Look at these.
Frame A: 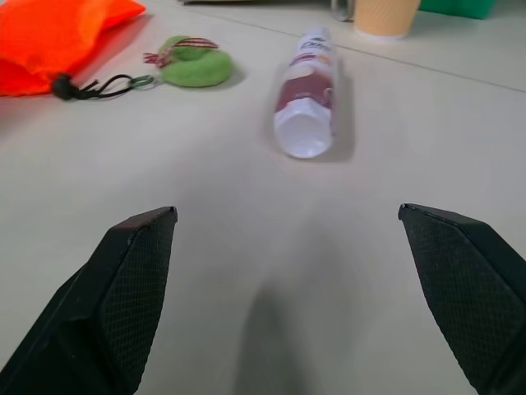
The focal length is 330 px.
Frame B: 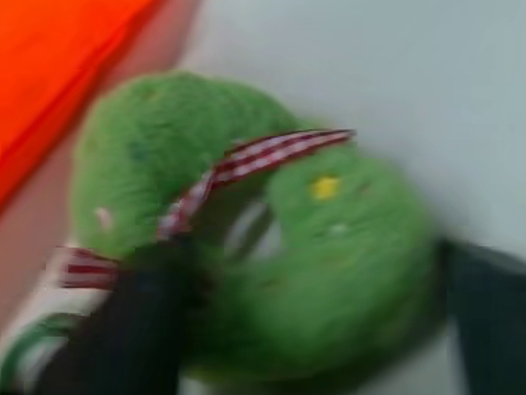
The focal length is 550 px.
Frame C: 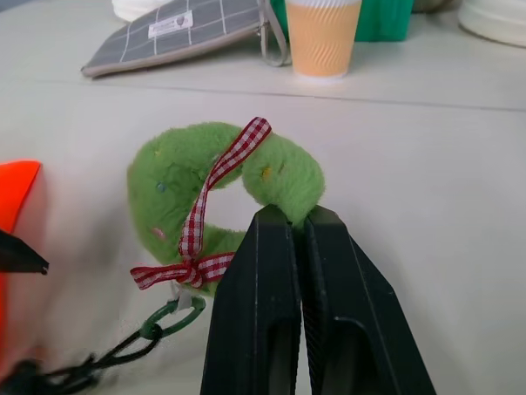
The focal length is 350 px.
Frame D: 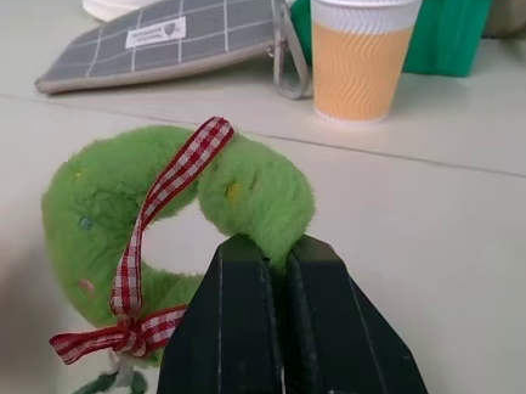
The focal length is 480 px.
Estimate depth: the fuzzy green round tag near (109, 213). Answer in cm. That's 10.1 cm.
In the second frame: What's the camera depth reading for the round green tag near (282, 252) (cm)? Approximately 9.8 cm.
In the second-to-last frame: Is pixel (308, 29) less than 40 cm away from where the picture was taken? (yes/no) Yes.
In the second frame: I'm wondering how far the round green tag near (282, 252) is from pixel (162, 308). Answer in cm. About 2.9 cm, straight-line.
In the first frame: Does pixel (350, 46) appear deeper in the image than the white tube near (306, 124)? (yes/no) Yes.
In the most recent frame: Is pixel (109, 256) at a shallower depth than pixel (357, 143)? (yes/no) Yes.
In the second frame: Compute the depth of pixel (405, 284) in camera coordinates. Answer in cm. Its depth is about 9.1 cm.
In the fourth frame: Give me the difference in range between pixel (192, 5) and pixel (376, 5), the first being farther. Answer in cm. The gap is 10.3 cm.
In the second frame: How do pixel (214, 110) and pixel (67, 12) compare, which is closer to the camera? Pixel (214, 110) is in front.
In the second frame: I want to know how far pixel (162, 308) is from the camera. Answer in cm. It's about 7.5 cm away.
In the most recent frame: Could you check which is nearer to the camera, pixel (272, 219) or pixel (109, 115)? Pixel (272, 219) is the nearer one.
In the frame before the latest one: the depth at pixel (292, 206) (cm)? Estimated at 9.1 cm.
